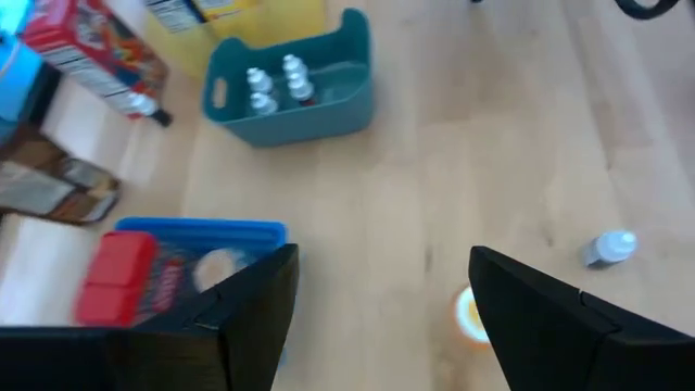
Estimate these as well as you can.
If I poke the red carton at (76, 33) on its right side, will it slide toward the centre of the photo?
no
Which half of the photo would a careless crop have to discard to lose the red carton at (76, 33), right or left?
left
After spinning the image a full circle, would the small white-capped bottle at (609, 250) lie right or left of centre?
right
